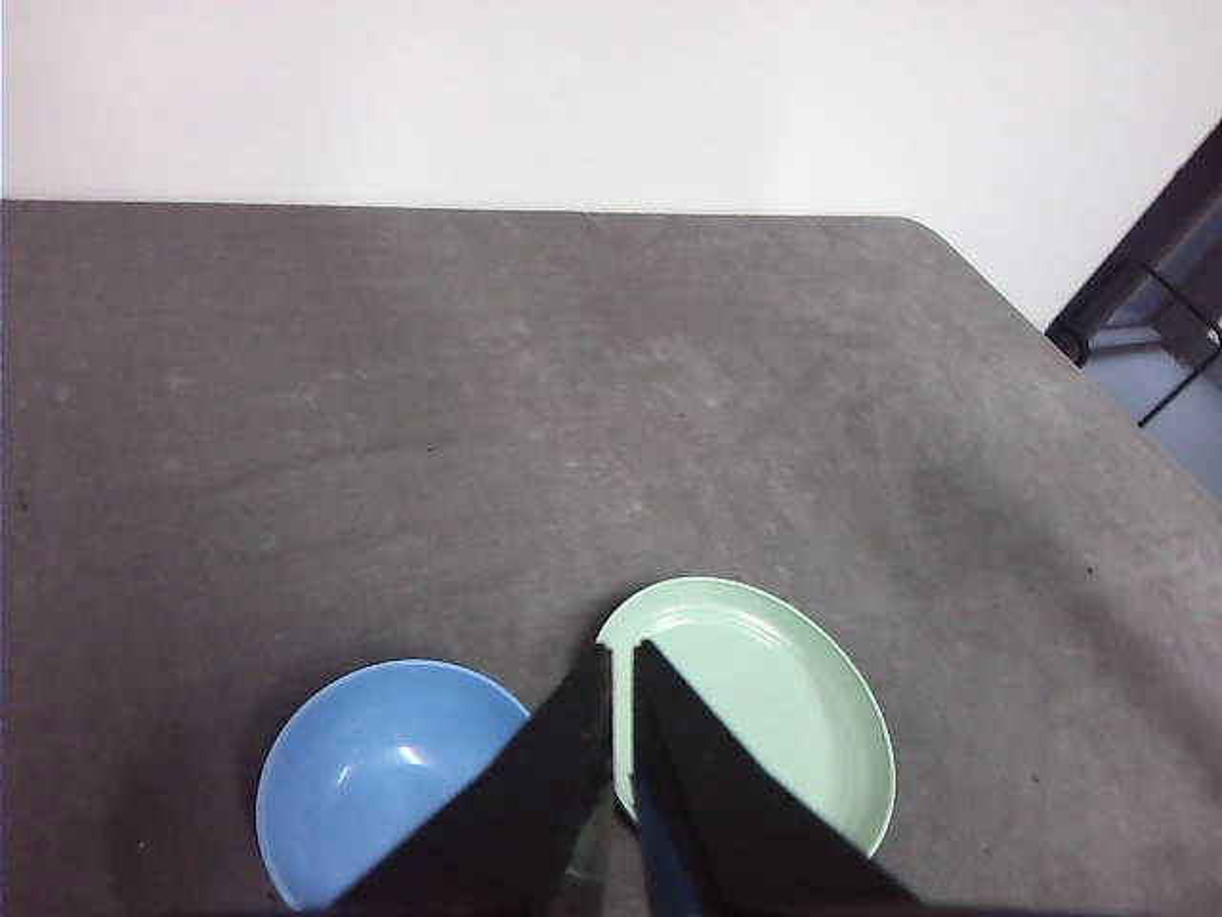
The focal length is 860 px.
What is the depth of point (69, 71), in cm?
57.8
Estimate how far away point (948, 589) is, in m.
0.704
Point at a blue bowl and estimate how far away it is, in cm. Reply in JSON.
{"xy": [384, 746], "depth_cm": 45.3}
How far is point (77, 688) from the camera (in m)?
0.430
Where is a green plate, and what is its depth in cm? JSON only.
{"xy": [770, 673], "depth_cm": 57.3}
